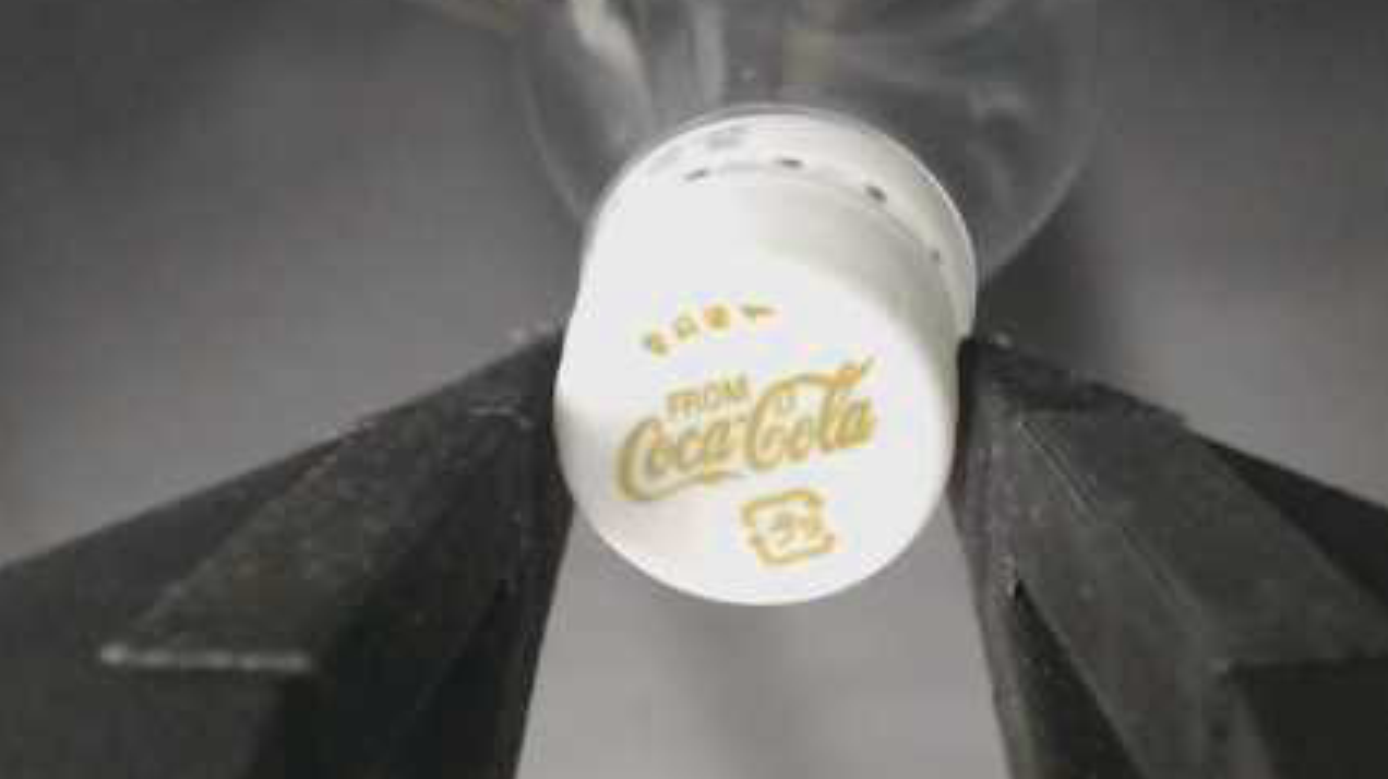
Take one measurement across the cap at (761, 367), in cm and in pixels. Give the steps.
Physical span ≈ 4.0 cm
Edge pixels: (727, 601), (799, 112)
Span in the image = √((799 − 727)² + (601 − 112)²) = 494 px
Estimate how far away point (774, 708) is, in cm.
41.7
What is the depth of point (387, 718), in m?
0.112
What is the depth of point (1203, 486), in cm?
11.3
